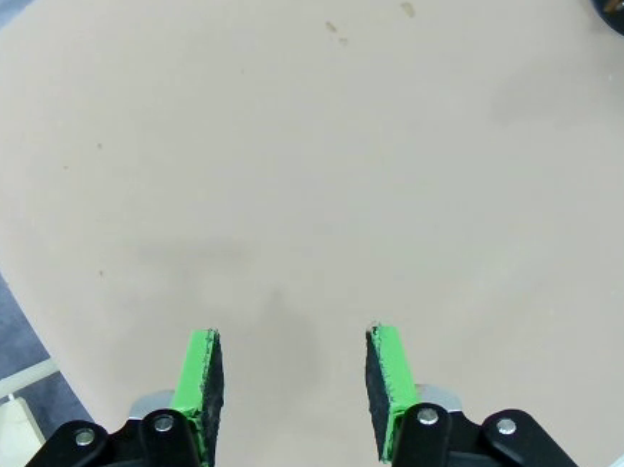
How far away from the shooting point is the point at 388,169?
0.36m

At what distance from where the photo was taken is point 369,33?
0.35 m

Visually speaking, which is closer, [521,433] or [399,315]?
[521,433]

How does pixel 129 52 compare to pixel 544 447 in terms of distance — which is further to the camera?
pixel 129 52

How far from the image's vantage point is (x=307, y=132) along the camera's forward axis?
356 millimetres

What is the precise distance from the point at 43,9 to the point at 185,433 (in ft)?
1.27

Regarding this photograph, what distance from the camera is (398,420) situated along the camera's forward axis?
4.54 inches

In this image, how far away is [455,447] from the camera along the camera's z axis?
0.11m

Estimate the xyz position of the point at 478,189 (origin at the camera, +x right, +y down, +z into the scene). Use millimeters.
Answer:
(119, -30, 357)

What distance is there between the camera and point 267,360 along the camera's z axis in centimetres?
36.2

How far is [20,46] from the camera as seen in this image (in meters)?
0.35

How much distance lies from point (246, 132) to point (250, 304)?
0.12 meters

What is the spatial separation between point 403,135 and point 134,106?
19.6cm

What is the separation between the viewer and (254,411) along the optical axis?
0.36 meters

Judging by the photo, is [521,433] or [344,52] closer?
[521,433]

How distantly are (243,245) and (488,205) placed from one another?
0.18 metres

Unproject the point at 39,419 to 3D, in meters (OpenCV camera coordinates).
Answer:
(-0.732, 0.513, 1.216)

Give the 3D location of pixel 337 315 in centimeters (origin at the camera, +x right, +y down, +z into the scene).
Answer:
(1.8, 5.8, 36.1)

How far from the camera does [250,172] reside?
35.8 cm

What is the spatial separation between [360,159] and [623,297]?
9.27 inches

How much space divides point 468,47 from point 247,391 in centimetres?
29.8
